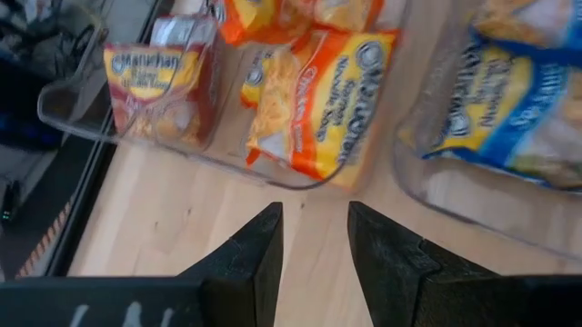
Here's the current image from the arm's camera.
As for the spot at pixel (x=107, y=15) and the spot at pixel (x=556, y=64), the farther away is the spot at pixel (x=107, y=15).
As the crow flies, the spot at pixel (x=129, y=217) to the spot at pixel (x=264, y=116) is 240 millimeters.
A string stretched from the spot at pixel (x=556, y=64) to the spot at pixel (x=38, y=63) would measure 2848 millimeters.
The camera sees the spot at pixel (x=50, y=172) at a depth of 1968 millimeters.
The straight-line distance between the spot at pixel (x=336, y=46) and the spot at pixel (x=107, y=15) is 2613 millimeters.
